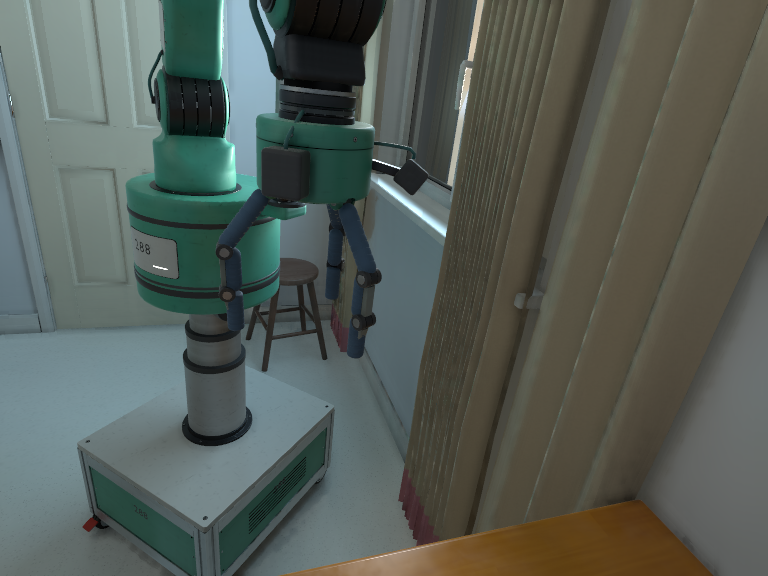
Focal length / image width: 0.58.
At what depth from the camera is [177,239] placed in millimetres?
957

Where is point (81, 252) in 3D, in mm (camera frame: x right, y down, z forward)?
(-1437, -169, 2170)

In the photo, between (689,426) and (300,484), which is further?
(300,484)

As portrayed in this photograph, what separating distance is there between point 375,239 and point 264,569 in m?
1.31

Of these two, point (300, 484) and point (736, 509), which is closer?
point (736, 509)

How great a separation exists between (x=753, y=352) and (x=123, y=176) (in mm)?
2318

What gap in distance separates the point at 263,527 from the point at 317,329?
105.8 cm

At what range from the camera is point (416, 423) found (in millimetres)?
1397

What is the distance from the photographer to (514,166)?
34.05 inches

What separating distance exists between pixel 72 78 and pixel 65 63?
5.7 centimetres

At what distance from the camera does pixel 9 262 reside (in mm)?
2093

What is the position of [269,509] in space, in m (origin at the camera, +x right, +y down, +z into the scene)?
(-0.326, 0.631, 1.300)

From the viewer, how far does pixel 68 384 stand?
1.92m

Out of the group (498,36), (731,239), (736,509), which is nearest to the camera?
(731,239)

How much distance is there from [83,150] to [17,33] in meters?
0.46

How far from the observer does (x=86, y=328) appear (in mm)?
2328

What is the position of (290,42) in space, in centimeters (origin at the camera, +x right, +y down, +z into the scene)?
(-6.9, -18.2, 33.9)

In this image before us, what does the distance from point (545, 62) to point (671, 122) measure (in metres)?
0.29

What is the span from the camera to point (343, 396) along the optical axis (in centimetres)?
205.2

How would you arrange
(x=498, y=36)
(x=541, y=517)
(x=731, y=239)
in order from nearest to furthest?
1. (x=731, y=239)
2. (x=541, y=517)
3. (x=498, y=36)

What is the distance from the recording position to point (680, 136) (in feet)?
1.92

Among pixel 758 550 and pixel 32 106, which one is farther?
pixel 32 106

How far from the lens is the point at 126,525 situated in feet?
4.11
